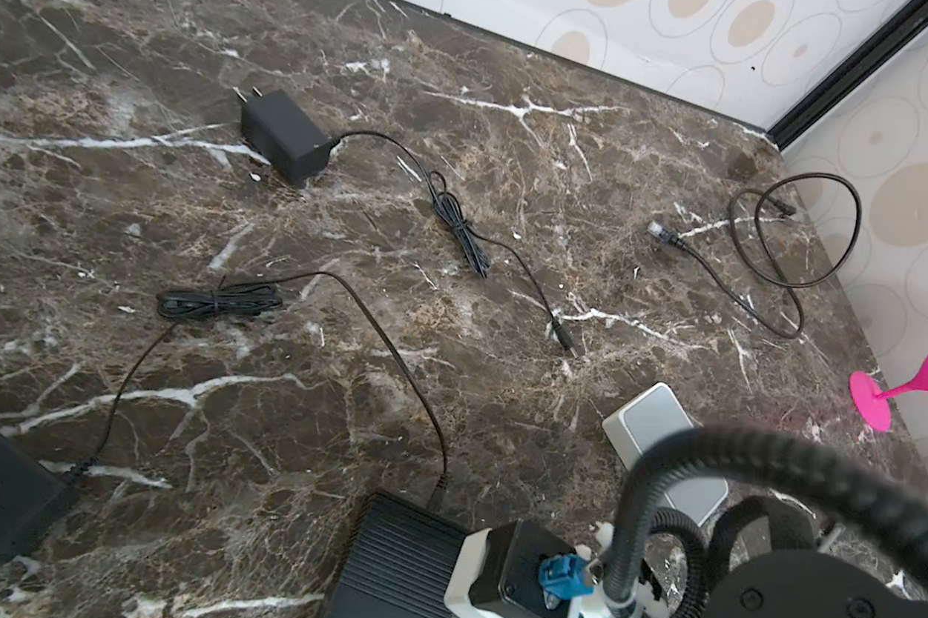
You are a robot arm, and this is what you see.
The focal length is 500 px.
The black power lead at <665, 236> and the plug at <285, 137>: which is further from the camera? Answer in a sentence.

The black power lead is the more distant one.

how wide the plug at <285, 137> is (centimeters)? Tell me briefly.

Somewhere near 4.1 cm.

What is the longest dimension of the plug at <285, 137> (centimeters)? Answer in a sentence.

It's about 8.9 cm long.

